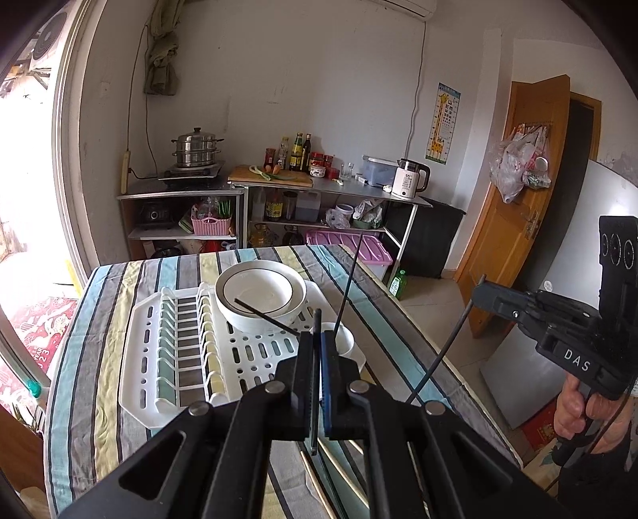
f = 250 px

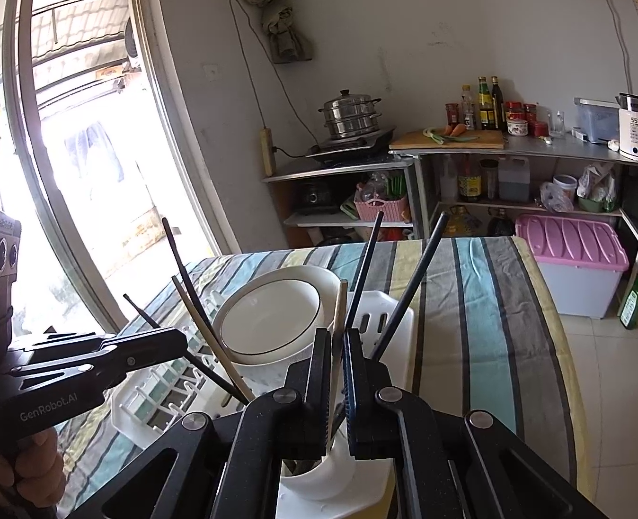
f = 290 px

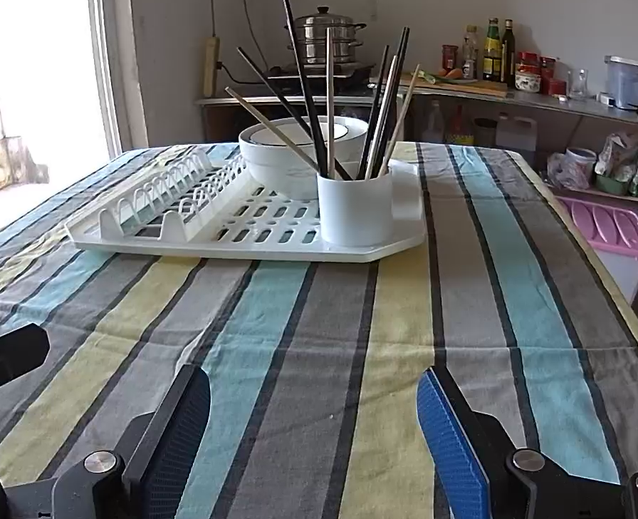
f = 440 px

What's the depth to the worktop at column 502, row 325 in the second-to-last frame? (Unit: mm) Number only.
280
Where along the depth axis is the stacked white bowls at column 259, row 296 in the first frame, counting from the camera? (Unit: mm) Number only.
426
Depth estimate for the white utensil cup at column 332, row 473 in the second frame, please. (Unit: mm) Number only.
164
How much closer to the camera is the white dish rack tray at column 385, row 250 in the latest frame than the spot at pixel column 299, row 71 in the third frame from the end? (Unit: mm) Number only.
813
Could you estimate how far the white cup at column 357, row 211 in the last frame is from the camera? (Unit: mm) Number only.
367
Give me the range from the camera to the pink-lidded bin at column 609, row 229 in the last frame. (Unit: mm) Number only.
1249
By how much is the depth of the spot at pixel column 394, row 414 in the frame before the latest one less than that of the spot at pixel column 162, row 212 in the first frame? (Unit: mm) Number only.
1116
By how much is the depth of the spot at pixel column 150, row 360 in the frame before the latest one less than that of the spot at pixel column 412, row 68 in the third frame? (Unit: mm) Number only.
1491
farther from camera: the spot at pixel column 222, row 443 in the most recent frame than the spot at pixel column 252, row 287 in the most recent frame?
No
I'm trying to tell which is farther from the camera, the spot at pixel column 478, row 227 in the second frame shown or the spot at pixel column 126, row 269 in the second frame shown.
spot at pixel column 126, row 269 in the second frame shown
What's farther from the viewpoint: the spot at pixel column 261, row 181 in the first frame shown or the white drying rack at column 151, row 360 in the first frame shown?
spot at pixel column 261, row 181 in the first frame shown
